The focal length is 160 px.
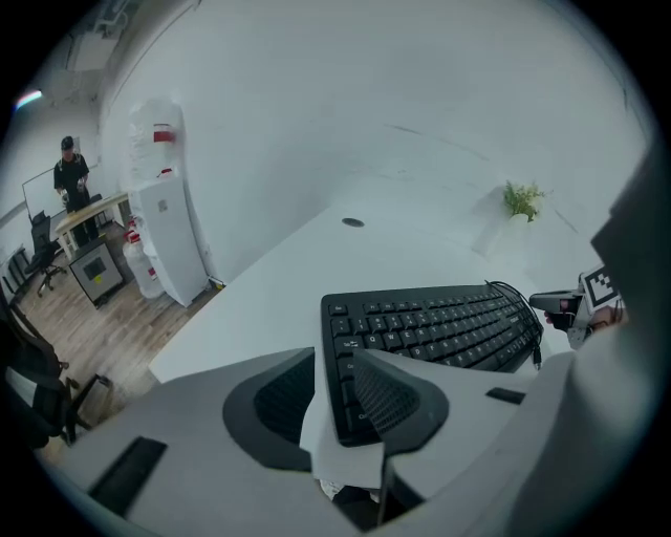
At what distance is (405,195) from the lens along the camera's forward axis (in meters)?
0.475

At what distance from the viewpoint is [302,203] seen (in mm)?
587

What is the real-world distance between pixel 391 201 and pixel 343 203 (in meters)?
0.170

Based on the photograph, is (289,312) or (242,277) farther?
(242,277)

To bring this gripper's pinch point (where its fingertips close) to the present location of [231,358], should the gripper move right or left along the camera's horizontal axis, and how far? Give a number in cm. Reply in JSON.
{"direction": "left", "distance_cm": 13.3}

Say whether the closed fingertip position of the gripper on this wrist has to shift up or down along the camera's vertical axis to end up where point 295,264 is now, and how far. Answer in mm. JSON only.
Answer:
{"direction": "up", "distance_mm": 60}

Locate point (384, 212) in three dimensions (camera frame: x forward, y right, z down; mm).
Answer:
(525, 169, -198)

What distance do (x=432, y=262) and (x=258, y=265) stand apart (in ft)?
1.289

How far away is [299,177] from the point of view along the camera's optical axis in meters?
0.533

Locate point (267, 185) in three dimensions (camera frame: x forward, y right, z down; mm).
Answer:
(577, -279, -343)

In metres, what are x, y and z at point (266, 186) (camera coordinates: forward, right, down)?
(0.581, -0.285, -0.341)

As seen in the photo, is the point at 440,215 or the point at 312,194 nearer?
the point at 440,215

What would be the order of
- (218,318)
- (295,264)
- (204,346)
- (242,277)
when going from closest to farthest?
(204,346)
(218,318)
(242,277)
(295,264)

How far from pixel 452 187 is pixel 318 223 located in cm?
45.0

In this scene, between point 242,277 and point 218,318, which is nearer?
point 218,318

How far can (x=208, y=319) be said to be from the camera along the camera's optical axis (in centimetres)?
18.2

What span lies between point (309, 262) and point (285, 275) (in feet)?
0.173

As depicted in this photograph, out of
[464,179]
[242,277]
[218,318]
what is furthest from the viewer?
[464,179]

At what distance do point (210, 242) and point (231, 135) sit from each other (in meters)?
0.670

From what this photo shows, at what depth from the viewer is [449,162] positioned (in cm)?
37.6

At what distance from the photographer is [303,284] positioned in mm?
254

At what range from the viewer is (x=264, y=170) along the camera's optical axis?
54.4cm

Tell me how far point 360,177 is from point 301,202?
0.796 ft

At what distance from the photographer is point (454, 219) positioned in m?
0.463

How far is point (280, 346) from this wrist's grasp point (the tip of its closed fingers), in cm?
10.9

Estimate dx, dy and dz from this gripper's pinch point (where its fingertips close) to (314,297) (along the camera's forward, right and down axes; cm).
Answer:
(12.9, -4.1, -0.9)

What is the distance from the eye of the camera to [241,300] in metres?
0.215
